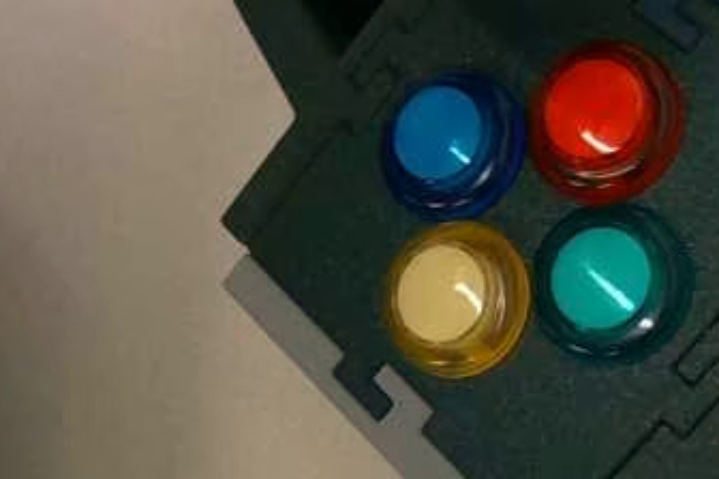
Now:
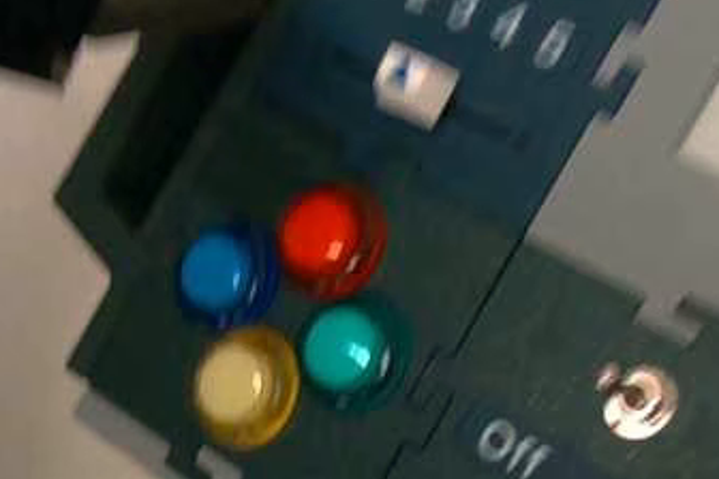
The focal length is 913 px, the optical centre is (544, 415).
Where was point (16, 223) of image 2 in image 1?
[152, 11]
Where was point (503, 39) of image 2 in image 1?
out of view
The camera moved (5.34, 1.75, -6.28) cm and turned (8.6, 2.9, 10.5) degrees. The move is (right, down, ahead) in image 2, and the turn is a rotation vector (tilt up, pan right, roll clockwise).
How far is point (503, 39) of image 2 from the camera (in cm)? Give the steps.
In image 1: out of view, so can't triangulate
Depth ~ 24.8 cm
